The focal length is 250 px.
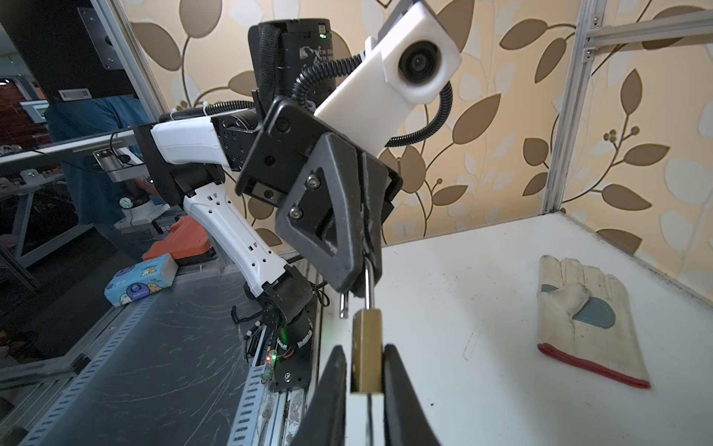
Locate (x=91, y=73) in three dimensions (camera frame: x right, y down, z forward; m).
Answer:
(-0.657, -0.321, 0.597)

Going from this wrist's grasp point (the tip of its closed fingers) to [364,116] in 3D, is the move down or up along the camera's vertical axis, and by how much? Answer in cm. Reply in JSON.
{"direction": "up", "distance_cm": 10.9}

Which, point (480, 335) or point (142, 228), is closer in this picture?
point (480, 335)

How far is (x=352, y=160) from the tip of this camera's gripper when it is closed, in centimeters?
9.1

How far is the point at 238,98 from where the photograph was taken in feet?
1.969

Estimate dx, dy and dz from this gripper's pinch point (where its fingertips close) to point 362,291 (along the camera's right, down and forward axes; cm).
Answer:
(0.0, -2.2, 0.6)

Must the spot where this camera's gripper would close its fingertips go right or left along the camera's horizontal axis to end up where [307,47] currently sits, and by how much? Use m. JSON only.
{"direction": "left", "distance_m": 0.044}

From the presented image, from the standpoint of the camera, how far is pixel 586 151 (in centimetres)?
66.8

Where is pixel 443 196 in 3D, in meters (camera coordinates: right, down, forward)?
(0.238, -0.058, 0.768)

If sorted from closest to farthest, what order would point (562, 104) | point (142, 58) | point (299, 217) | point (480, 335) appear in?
point (299, 217), point (480, 335), point (142, 58), point (562, 104)

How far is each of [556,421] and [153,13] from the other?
97.6 centimetres

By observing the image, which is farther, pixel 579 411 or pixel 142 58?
pixel 142 58

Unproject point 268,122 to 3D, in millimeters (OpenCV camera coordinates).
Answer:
(-56, -51, 143)

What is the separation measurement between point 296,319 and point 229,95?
19.99 inches

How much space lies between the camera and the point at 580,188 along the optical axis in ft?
2.309

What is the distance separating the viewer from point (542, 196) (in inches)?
31.63

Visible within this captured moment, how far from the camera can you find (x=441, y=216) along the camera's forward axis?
799 millimetres

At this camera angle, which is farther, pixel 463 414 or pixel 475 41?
pixel 475 41

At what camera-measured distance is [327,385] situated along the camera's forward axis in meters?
0.072

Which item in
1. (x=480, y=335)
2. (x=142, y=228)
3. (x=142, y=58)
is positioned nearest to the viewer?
(x=480, y=335)

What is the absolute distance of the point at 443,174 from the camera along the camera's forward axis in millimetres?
736

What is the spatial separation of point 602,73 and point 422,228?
0.565 meters

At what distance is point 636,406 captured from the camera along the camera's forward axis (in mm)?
340

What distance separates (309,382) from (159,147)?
0.424 m

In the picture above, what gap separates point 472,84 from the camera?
63.8 centimetres

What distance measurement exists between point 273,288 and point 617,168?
0.806 m

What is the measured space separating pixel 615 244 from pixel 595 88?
368 millimetres
